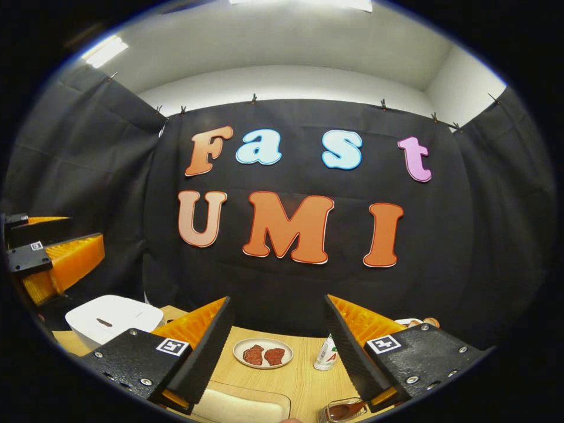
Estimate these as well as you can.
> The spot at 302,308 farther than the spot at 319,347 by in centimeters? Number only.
18.4
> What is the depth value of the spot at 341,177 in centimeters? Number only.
78.5
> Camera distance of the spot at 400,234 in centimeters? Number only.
70.3
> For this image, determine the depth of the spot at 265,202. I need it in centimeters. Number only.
80.3
